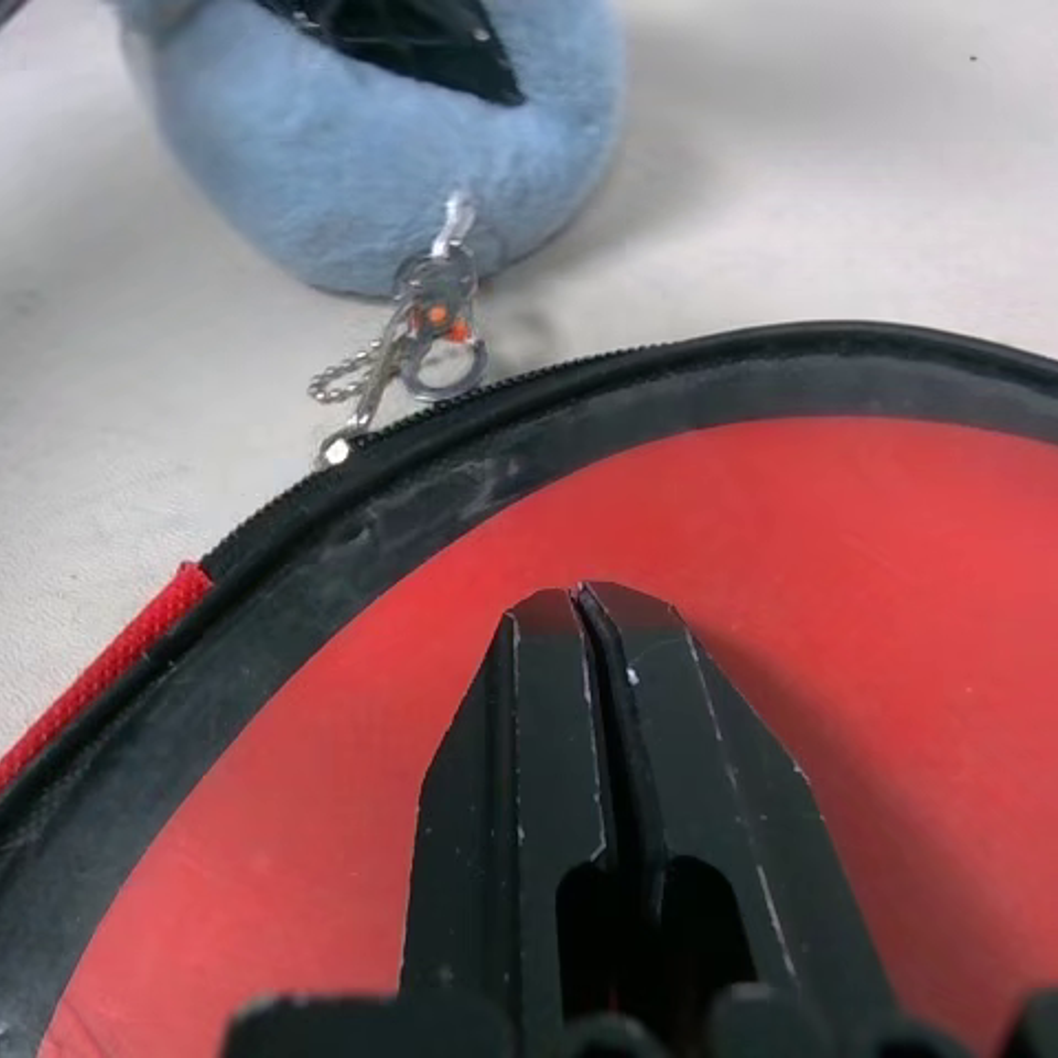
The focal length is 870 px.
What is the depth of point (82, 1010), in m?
0.09
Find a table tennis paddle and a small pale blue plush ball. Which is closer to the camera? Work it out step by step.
Table tennis paddle: pixel (836, 642), depth ≈ 10.4 cm
Small pale blue plush ball: pixel (375, 133), depth ≈ 14.3 cm
Compare the depths: 10.4 < 14.3
Closer: table tennis paddle
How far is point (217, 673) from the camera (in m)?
0.11
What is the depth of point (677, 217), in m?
0.18
